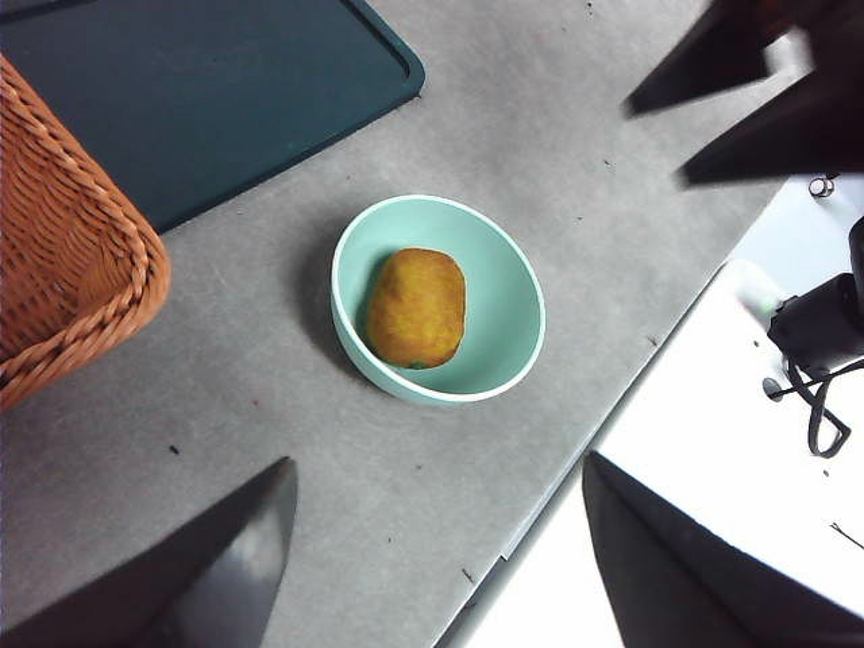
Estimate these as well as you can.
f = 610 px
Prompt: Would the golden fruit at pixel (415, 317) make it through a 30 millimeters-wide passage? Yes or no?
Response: no

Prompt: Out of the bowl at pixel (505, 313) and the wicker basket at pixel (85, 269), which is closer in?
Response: I'd say the wicker basket.

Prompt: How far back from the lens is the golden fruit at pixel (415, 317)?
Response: Somewhere near 31.8 centimeters.

